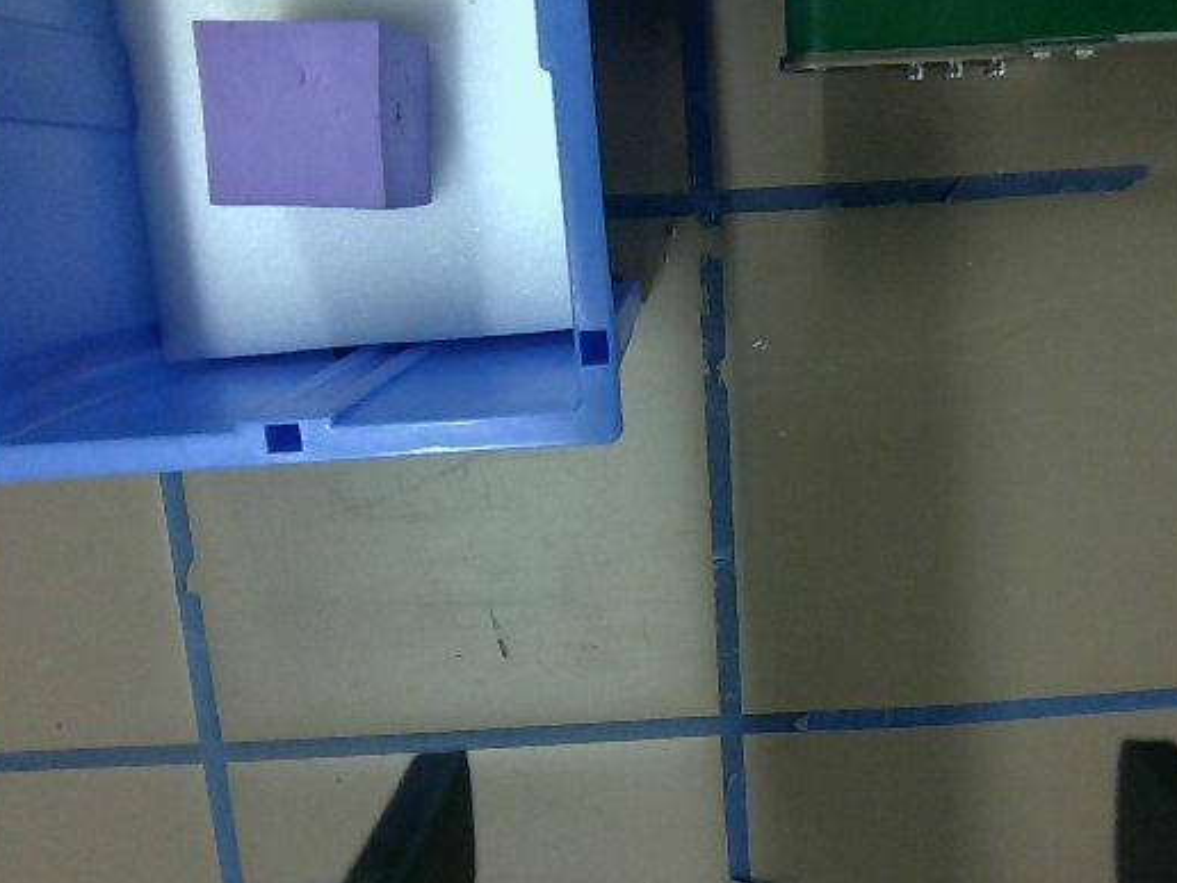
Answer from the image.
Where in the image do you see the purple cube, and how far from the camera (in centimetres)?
(313,112), 34 centimetres
